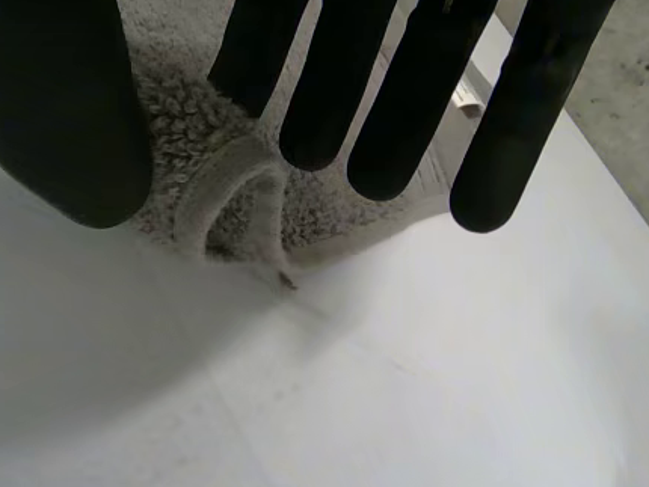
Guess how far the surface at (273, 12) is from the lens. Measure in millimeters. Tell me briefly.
130 millimeters, roughly.
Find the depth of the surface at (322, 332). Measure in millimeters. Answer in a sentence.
It's roughly 180 millimeters from the lens.
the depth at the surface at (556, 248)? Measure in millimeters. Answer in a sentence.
It's about 359 millimeters away.
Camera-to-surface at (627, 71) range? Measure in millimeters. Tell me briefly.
Roughly 562 millimeters from the viewpoint.
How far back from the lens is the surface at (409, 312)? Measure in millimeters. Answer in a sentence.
It's 218 millimeters away.
